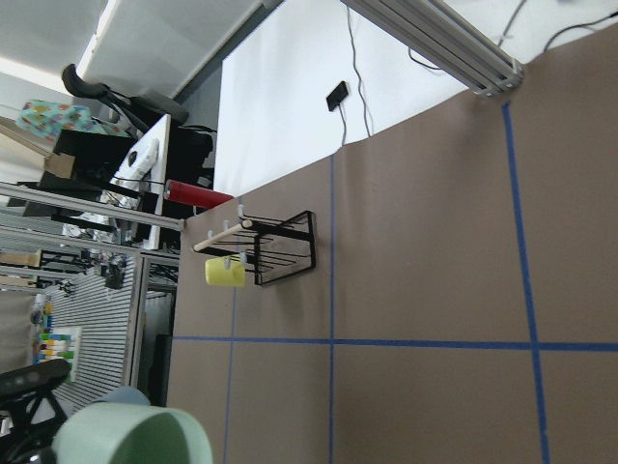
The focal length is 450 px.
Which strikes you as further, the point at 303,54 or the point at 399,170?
the point at 303,54

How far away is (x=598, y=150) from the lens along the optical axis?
620 mm

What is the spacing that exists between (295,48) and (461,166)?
95.1 cm

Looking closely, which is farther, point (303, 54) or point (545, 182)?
point (303, 54)

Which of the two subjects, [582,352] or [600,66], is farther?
[600,66]

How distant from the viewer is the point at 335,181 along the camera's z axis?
1.138m

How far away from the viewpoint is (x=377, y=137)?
1.036 meters

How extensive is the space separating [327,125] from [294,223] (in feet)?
1.002

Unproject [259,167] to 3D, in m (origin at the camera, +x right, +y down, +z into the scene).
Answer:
(-0.176, -0.221, 1.570)

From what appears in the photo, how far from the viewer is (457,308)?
2.468 feet

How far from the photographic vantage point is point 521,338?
2.119 feet

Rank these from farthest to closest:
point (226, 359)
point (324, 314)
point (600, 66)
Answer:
point (226, 359) > point (324, 314) > point (600, 66)

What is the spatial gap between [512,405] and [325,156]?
80.0 centimetres

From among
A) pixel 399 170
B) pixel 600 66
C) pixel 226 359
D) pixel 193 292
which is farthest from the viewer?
pixel 193 292

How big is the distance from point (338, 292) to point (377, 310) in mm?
137

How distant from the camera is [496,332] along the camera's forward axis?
68.2 centimetres

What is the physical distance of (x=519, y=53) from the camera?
2.539 feet

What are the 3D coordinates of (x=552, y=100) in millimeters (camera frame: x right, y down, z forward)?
(377, -202, 688)

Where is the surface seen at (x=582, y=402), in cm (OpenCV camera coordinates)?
(34.5, 21.7, 56.0)

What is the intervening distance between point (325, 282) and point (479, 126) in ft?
1.604

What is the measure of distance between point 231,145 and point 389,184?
1026 millimetres

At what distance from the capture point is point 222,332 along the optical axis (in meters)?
1.392

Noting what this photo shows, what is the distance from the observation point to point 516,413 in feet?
2.058
